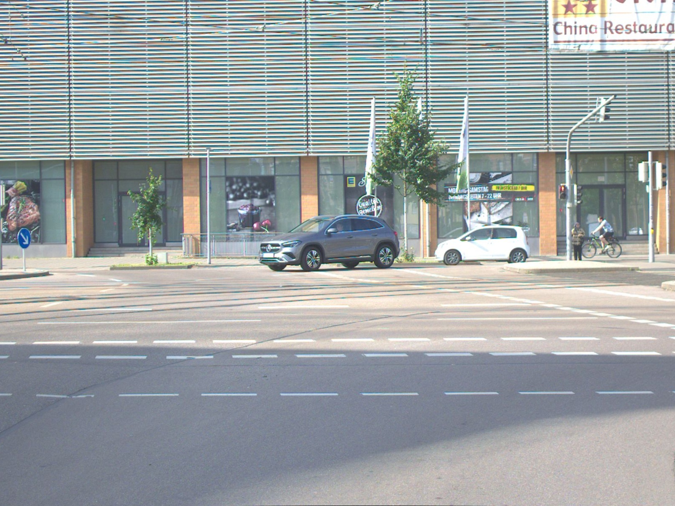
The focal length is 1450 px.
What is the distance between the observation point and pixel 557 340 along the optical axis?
55.5 feet

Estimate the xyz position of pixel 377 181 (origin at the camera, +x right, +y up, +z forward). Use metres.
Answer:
(1.82, 3.23, 65.34)

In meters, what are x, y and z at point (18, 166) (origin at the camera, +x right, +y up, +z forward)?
(-14.62, 3.94, 66.44)

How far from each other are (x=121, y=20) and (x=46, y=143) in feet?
21.3

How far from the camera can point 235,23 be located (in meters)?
65.0

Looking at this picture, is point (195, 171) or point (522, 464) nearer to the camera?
point (522, 464)

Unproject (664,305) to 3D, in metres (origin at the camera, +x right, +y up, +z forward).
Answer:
(5.17, -0.82, 22.80)

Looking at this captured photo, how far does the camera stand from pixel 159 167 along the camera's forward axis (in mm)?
68035

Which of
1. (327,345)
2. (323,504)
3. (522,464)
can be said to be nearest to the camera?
(323,504)

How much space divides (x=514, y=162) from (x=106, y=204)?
1913cm

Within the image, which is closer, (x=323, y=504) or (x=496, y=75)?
(x=323, y=504)

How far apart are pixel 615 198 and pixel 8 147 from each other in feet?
91.4

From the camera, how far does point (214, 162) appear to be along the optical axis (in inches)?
2588

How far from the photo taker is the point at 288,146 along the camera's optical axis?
213 feet

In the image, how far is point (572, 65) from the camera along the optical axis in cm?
6401

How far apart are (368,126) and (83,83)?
13070 millimetres

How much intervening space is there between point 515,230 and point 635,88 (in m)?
13.8

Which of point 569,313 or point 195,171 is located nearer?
point 569,313

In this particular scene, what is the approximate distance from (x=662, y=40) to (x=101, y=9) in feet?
82.3

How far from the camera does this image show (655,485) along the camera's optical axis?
8.32 metres

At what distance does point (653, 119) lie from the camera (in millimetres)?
63940

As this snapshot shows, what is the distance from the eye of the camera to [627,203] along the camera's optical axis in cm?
6671

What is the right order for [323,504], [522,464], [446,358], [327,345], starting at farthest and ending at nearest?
[327,345], [446,358], [522,464], [323,504]
